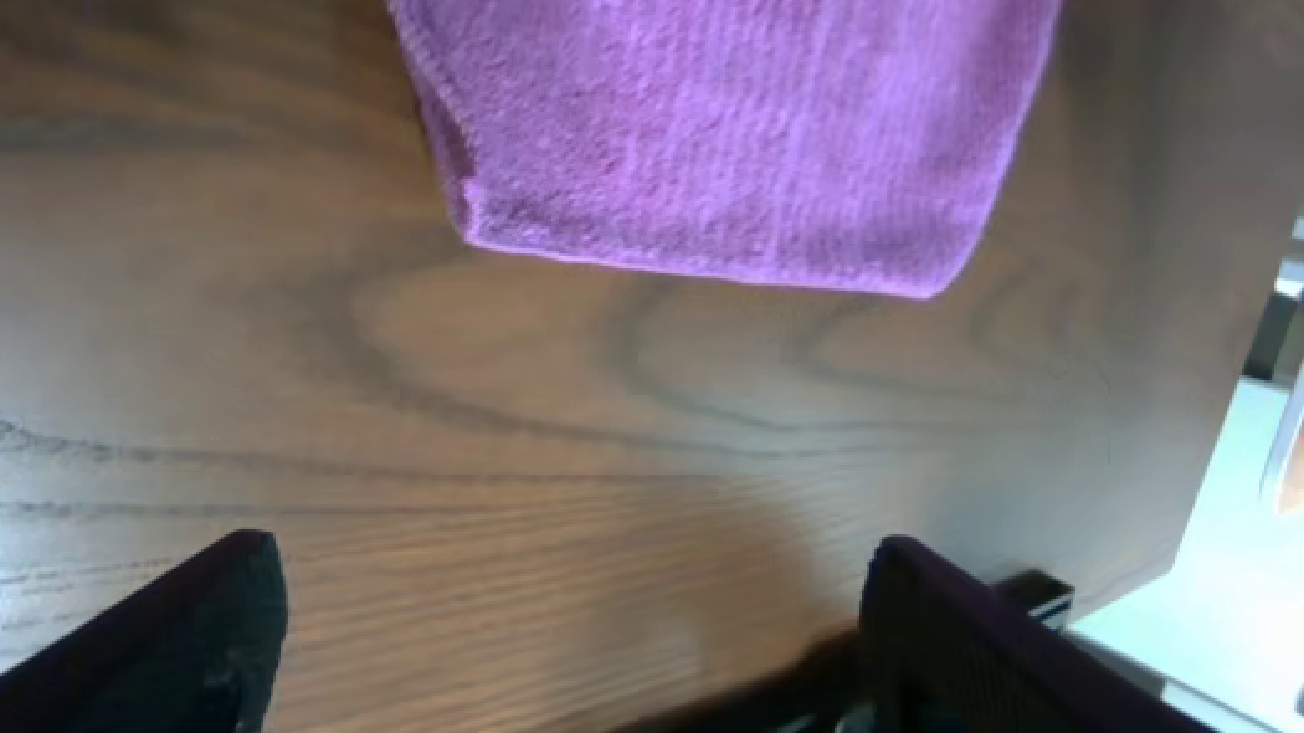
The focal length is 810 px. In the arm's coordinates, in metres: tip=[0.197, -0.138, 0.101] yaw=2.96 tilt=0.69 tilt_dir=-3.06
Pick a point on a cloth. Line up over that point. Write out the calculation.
Cloth: at (726, 23)
Going straight down, the gripper lands at: (247, 320)
Error right in the image ≈ 0.147 m
Error up in the image ≈ 0.067 m
Image right, in the arm's axes = (cos(yaw), sin(yaw)) = (cos(2.96), sin(2.96)) = (-0.984, 0.181)
Image up, in the arm's axes = (-sin(yaw), cos(yaw)) = (-0.181, -0.984)
Move = error right · image right + error up · image up = 0.147 · (-0.984, 0.181) + 0.067 · (-0.181, -0.984) = (-0.157, -0.039) m
Goal = tip + move = (0.197, -0.138) + (-0.157, -0.039) = (0.040, -0.177) m
Distance to move = √((-0.157)² + (-0.039)²) = 0.162 m
Lined up before the move (within 0.02 m)? 0.162 ≥ 0.02, so no
